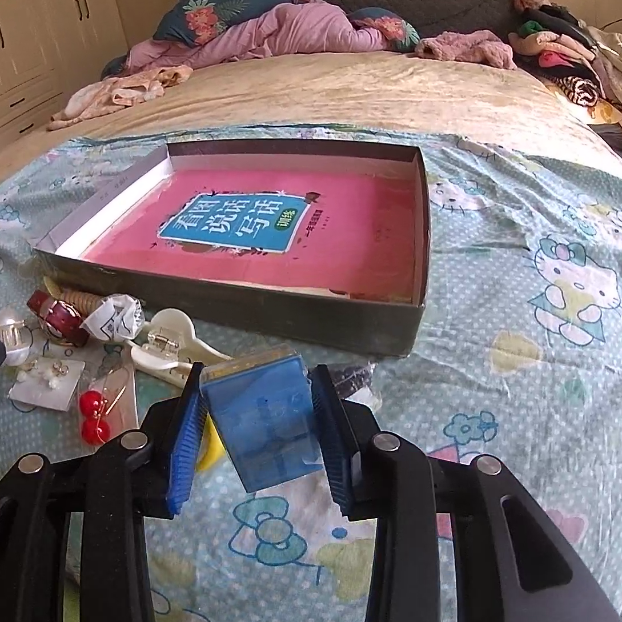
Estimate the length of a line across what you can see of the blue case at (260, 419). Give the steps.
True size ≈ 2.8 cm
Endpoints: (218, 434), (312, 402)
Size in the image = sqrt((312 - 218)^2 + (434 - 402)^2) = 99 px
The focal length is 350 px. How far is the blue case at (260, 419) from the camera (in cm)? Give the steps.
Depth = focal length * true size / size in the image = 350 * 2.8 / 99 = 9.9 cm
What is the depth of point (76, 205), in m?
0.408
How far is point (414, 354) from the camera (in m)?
0.186
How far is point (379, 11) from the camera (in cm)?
109.6
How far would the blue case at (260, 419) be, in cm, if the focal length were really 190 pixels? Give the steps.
Depth = focal length * true size / size in the image = 190 * 2.8 / 99 = 5.4 cm
